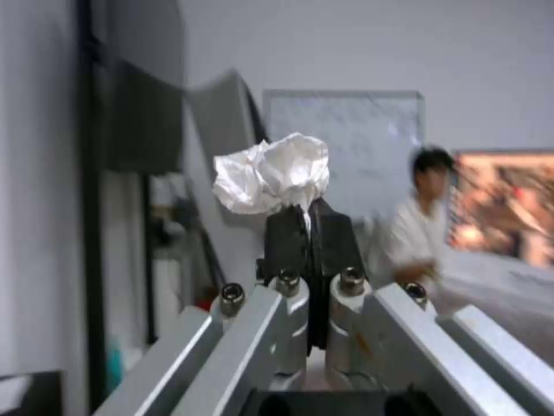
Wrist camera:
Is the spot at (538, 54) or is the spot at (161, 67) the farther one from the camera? the spot at (538, 54)
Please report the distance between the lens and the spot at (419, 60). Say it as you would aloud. two hundred seventy-seven centimetres
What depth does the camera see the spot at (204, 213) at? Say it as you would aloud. two hundred seventy centimetres
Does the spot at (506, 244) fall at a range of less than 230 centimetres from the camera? yes
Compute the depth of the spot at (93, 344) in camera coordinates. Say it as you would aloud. seventy-one centimetres
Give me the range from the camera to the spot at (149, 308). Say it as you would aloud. one hundred twenty-six centimetres
